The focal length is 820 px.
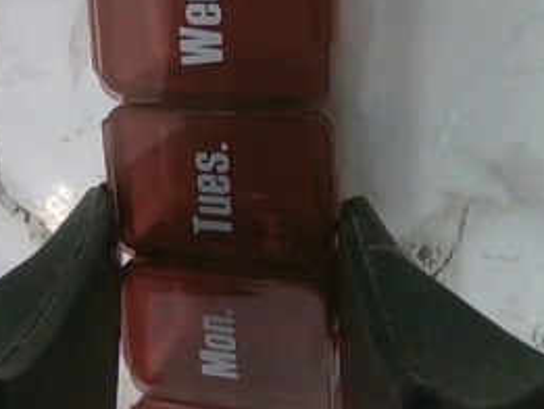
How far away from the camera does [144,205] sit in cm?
13.8

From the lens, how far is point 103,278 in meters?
0.104

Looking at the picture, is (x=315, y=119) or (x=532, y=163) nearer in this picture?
(x=315, y=119)

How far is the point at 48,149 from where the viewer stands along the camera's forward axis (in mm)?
168

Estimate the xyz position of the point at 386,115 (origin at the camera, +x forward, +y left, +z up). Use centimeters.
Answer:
(15.2, -2.1, 1.7)

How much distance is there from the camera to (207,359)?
0.146m

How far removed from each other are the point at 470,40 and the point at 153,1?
5.7 cm

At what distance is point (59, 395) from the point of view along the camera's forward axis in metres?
0.088

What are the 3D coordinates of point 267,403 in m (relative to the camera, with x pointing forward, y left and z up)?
(0.147, 0.001, -0.034)

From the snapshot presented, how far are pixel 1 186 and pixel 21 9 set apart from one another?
40 millimetres

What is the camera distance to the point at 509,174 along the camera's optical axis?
0.153 metres

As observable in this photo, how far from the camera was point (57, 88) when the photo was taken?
0.531 feet

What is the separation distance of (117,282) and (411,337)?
4.7 cm

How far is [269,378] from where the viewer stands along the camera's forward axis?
145 mm

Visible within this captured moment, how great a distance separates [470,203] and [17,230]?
0.095 meters

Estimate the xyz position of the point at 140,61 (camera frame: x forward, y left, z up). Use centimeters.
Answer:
(12.7, 2.1, 2.3)

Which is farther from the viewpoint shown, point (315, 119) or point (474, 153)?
point (474, 153)

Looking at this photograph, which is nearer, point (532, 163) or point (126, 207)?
point (126, 207)

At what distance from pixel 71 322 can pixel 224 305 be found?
0.050 m

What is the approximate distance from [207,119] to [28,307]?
0.157 ft

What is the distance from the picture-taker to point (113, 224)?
4.78 inches
